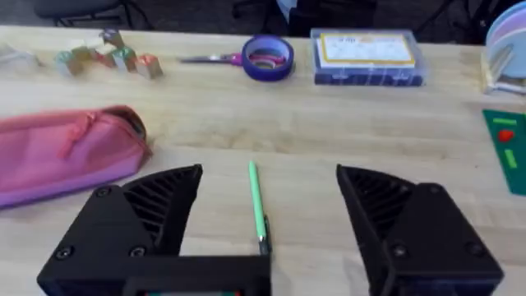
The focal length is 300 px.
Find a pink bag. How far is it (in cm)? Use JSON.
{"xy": [70, 150], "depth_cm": 36.5}
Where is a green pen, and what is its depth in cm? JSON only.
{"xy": [261, 220], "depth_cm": 36.5}
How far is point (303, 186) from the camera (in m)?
0.406
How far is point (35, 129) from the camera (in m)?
0.361
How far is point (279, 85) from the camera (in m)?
0.542
